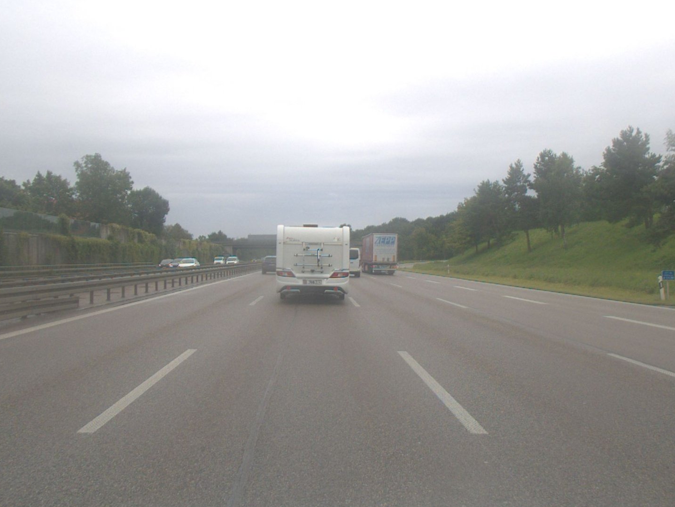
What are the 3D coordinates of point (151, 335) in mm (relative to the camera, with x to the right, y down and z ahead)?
(-3561, 1483, 14440)

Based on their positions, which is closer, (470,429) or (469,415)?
(470,429)

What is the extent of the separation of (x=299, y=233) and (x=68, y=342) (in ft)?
38.5

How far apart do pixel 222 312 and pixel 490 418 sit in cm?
1385

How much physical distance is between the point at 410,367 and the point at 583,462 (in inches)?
195

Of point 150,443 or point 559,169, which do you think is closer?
point 150,443

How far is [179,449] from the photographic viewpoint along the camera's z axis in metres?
6.03

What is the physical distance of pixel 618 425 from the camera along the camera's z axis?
23.4 feet

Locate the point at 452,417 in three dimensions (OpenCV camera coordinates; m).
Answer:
(1.12, 1.52, 7.37)

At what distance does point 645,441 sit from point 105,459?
173 inches

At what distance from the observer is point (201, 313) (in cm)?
2028

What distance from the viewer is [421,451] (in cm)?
593

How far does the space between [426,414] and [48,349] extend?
704cm

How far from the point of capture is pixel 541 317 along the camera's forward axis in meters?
20.5

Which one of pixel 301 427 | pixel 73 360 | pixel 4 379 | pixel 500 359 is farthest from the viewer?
pixel 500 359

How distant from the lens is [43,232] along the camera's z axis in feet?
259

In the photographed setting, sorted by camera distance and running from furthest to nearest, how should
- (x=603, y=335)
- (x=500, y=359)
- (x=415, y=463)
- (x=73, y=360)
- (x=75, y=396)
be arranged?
(x=603, y=335)
(x=500, y=359)
(x=73, y=360)
(x=75, y=396)
(x=415, y=463)

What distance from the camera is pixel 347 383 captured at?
9357 millimetres

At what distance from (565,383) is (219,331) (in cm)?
785

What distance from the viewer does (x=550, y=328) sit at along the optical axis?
55.7 ft

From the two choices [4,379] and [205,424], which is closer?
[205,424]

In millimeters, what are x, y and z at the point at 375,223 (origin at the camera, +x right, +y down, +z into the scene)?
(3706, -2792, 74572)

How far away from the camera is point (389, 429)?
679cm
